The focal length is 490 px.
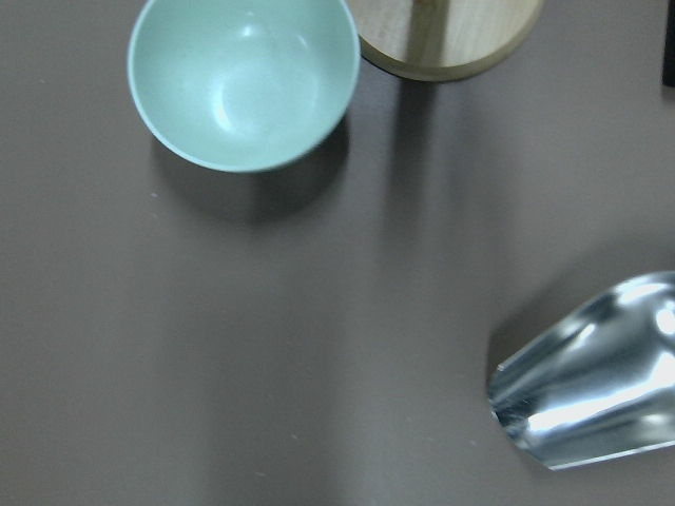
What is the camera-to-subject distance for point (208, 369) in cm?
32.4

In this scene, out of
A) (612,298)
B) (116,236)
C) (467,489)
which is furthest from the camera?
(116,236)

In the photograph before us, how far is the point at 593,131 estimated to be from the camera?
32.8cm

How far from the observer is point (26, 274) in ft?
1.09

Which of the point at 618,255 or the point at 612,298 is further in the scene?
the point at 618,255

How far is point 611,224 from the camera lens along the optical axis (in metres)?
0.32

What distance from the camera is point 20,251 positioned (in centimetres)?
33.4

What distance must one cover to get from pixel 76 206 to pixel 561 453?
357 millimetres

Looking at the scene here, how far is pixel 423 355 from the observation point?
12.60 inches

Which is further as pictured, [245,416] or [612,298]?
[245,416]

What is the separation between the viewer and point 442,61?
0.33 meters

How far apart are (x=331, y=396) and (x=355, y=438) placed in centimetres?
3.1

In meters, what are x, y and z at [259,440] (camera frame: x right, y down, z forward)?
(-0.052, 0.124, 0.319)

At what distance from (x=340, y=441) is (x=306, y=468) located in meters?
0.03

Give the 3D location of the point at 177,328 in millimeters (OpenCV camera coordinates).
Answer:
(-108, 52, 327)

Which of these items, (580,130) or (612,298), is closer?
(612,298)

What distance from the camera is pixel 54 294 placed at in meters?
0.33

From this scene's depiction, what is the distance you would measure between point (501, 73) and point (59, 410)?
0.38 metres

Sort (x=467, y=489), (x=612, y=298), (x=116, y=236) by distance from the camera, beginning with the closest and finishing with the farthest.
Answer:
1. (x=612, y=298)
2. (x=467, y=489)
3. (x=116, y=236)

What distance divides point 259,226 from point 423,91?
145 mm

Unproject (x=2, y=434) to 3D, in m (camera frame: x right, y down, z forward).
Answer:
(-0.225, 0.123, 0.325)

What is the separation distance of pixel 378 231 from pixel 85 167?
207 millimetres

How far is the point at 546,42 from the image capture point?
334 mm
